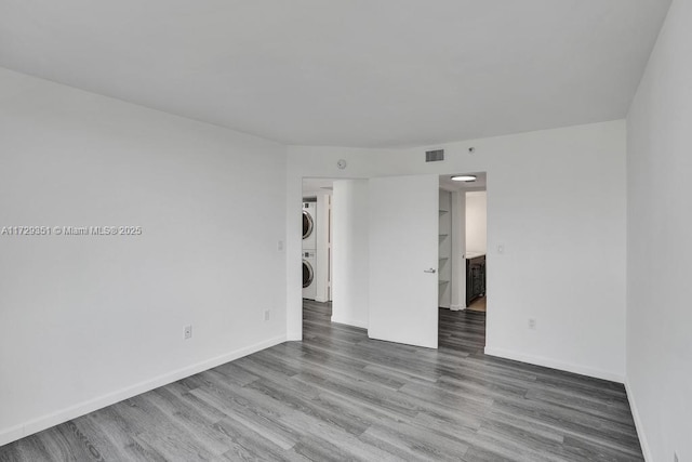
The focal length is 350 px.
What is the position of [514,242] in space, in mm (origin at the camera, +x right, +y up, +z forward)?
(1776, -126, 3746)

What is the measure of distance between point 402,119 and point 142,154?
2.28 meters

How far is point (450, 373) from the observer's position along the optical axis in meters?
3.38

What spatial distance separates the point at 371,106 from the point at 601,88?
166cm

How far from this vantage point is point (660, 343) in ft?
5.91

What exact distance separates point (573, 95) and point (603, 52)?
70 centimetres

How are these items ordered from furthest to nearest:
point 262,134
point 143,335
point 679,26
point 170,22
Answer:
1. point 262,134
2. point 143,335
3. point 170,22
4. point 679,26

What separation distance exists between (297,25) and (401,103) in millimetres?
1281

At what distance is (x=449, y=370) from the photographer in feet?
11.3

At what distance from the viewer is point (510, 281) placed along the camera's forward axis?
3764 millimetres

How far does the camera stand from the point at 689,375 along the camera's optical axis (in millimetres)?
1306

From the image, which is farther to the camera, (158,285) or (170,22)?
(158,285)

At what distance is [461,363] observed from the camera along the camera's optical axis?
3.66 m

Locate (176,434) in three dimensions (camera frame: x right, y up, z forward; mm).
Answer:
(-1135, -1363, 2379)

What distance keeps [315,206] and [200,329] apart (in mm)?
3841

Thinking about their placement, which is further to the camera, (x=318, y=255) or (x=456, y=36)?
(x=318, y=255)

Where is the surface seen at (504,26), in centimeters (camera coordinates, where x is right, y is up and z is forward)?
(79, 102, 177)

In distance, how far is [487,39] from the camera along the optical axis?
189cm

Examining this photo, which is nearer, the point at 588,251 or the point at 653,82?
the point at 653,82

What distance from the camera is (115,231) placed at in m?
2.80

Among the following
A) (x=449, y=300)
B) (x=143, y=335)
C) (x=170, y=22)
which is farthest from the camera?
(x=449, y=300)

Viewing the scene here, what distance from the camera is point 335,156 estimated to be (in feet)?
14.3

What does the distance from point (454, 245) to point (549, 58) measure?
414 cm
